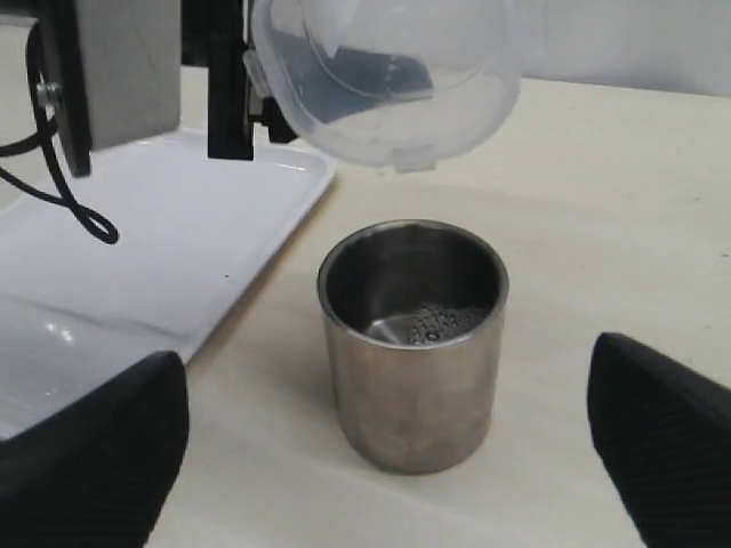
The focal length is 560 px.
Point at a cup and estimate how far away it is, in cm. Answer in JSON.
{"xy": [412, 291], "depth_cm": 25.3}
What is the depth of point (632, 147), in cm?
43.1
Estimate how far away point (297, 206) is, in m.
0.39
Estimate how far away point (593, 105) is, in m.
0.49
